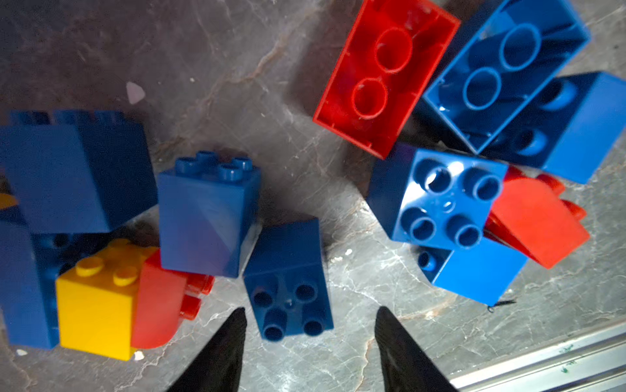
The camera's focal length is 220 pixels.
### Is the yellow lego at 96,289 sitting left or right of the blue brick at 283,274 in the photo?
left

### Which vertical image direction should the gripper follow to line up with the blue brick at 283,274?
up

